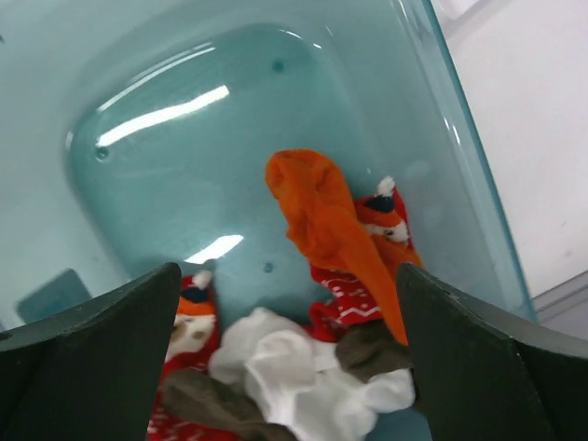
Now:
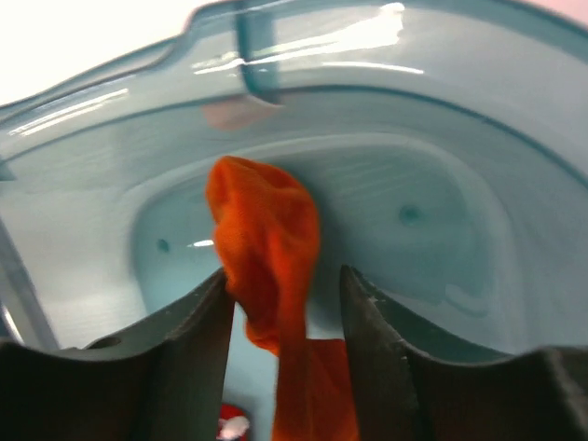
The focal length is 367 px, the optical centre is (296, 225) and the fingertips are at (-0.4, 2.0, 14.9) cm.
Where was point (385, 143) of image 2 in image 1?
[249, 23]
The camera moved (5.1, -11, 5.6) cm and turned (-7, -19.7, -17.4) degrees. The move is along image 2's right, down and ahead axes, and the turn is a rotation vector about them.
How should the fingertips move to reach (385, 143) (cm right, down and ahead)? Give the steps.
Same point in image 1: (249, 23)
Lens distortion: small
With the camera's turn undone = (249, 23) rotated by (7, 19.7, 17.4) degrees = (456, -36)
Disparity in y = -36 - 143 = -179 px
Pixels from centre = -36 - 225 = -261 px
Depth = (focal length * move down - pixels from centre * move ahead) / disparity = (367 * (-11) - (-261) * 5.6) / (-179) = (-4037 - (-1461.6)) / (-179) = -2575.4 / (-179) = 14.4 cm
Right of the camera = (x - centre x) * depth / focal length = (385 - 296) * 14.4 / 367 = 3.5 cm
Down from the camera = (y - centre y) * depth / focal length = (143 - 225) * 14.4 / 367 = -3.2 cm
From the fingertips = (right, down, depth) - fingertips = (3.5, -3.2, 14.4) - (-0.4, 2.0, 14.9) = (3.9, -5.2, -0.5) cm
Would closing now pinch that exact spot? no
